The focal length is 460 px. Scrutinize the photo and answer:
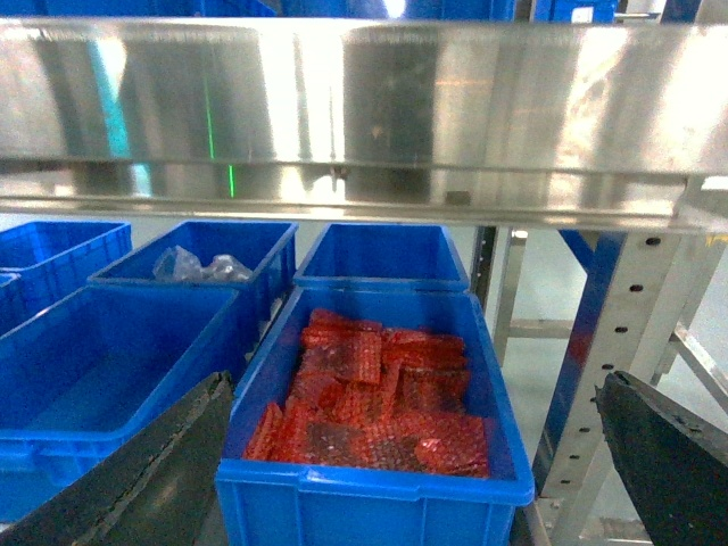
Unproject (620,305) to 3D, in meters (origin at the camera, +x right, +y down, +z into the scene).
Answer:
(0.239, 0.021, 0.437)

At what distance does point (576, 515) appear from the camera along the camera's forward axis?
644mm

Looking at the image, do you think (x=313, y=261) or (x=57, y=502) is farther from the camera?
(x=313, y=261)

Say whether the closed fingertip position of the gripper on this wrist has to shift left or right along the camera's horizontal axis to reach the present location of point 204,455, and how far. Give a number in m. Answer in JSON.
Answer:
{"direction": "left", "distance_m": 0.040}

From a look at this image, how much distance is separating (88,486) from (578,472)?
628mm

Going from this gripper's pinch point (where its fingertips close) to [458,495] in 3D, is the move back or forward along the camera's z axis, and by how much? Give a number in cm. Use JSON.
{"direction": "forward", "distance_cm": 34.7}

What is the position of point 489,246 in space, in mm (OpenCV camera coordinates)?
(286, -92, 1110)

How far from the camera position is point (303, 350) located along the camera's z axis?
0.840 meters

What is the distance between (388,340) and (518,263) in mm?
461

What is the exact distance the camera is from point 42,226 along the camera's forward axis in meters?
1.352

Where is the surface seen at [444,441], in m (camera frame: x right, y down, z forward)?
(0.094, 0.206, 0.593)

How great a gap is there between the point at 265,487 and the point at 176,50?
16.27 inches

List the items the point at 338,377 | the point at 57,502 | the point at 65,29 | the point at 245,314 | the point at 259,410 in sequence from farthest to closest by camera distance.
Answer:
1. the point at 245,314
2. the point at 338,377
3. the point at 259,410
4. the point at 65,29
5. the point at 57,502

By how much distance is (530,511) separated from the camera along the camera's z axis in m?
0.591

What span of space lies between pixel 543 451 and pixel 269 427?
1.182 ft

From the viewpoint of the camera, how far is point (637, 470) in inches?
3.42

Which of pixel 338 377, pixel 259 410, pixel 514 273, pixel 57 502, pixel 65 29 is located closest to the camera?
pixel 57 502

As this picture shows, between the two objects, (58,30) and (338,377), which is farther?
(338,377)

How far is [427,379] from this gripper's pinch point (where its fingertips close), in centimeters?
69.5

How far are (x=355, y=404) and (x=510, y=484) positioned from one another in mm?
282

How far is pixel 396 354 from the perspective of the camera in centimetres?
79.6

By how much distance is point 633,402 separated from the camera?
89 mm

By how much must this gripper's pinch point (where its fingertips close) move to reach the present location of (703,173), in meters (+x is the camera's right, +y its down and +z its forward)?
(0.160, -0.079, 0.130)

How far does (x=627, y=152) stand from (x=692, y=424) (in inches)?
7.42

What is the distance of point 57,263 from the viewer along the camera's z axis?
1.058m

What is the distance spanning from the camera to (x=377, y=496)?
449 millimetres

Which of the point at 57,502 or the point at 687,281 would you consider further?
the point at 687,281
